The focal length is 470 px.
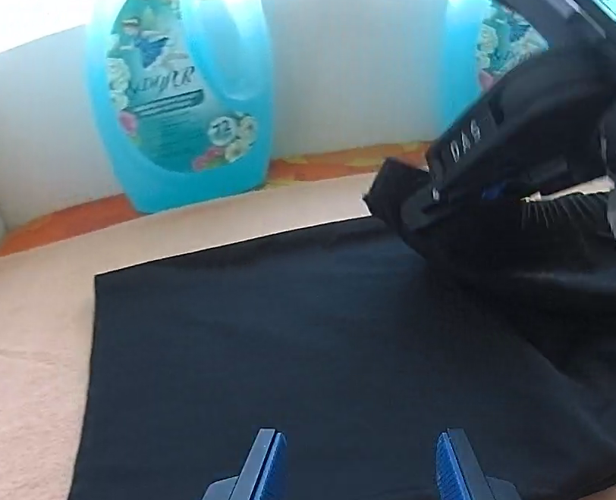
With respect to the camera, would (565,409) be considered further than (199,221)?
No

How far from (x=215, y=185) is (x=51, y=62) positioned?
223 mm

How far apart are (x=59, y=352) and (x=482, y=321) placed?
10.29 inches

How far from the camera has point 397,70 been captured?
479 mm

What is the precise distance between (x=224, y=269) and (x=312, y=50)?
10.40 inches

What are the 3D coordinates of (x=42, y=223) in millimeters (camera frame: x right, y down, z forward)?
(-290, -38, 452)

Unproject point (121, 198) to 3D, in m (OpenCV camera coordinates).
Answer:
(-0.199, -0.060, 0.471)

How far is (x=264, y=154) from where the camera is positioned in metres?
0.443

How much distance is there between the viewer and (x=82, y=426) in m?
0.209

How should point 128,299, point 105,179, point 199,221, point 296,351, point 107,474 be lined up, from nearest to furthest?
point 107,474
point 296,351
point 128,299
point 199,221
point 105,179

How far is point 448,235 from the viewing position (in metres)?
0.238

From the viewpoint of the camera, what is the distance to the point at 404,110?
20.00 inches

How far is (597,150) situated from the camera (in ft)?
0.443

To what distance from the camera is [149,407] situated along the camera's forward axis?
0.218 m

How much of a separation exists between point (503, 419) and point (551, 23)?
0.168 metres

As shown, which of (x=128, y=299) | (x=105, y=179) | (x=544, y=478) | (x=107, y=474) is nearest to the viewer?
(x=544, y=478)

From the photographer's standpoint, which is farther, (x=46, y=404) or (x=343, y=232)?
(x=343, y=232)

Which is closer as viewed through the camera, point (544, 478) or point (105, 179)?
point (544, 478)

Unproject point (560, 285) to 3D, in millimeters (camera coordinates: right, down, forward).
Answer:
(141, 17, 235)

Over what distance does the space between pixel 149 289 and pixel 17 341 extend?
0.107 metres

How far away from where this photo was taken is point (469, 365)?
223 millimetres

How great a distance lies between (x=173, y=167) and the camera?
0.407 meters

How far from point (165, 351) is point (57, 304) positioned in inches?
4.83
